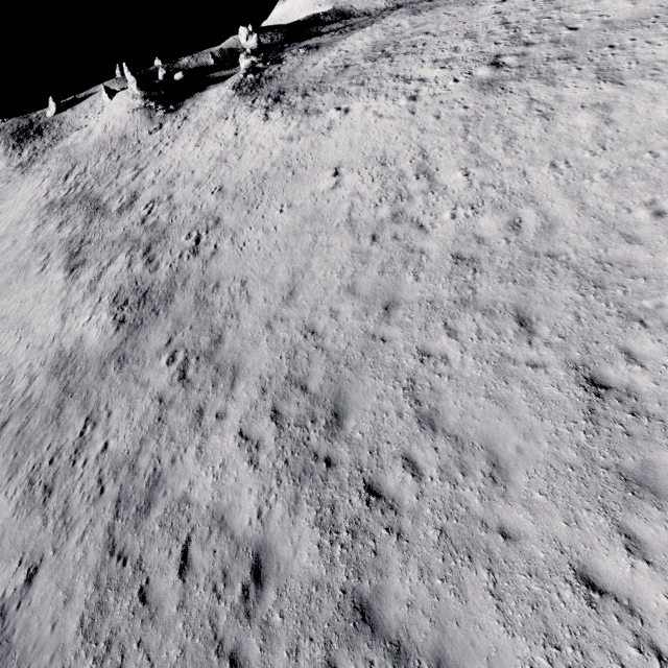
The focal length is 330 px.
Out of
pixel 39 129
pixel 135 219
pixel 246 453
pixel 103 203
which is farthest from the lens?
pixel 39 129

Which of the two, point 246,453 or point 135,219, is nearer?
point 246,453

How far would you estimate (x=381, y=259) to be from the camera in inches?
513

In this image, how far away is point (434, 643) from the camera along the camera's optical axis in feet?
19.2

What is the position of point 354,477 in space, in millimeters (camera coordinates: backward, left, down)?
(-8156, -497, 3505)

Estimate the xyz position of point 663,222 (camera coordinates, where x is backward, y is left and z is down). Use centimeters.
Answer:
(-965, -951, -321)

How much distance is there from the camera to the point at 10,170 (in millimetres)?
47188

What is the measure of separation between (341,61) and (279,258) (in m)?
28.5

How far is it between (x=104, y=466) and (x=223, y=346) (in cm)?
529

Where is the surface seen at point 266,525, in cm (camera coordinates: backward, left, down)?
(-802, 162, 460)

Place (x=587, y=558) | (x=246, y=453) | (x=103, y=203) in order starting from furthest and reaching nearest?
(x=103, y=203) → (x=246, y=453) → (x=587, y=558)

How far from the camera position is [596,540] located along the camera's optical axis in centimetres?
608

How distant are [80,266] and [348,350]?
64.2 feet

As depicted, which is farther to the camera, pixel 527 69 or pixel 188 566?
pixel 527 69

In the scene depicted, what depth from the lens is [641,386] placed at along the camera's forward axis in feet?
24.5

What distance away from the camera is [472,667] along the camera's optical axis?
552 cm

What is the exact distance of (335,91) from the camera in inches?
1014

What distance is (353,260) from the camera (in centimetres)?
1349

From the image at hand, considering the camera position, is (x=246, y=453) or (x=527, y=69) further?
(x=527, y=69)

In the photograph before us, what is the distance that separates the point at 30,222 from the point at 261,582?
3773 cm

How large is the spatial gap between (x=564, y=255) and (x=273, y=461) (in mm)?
10632

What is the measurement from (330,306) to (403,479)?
655 centimetres

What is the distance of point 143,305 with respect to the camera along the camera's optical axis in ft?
52.4
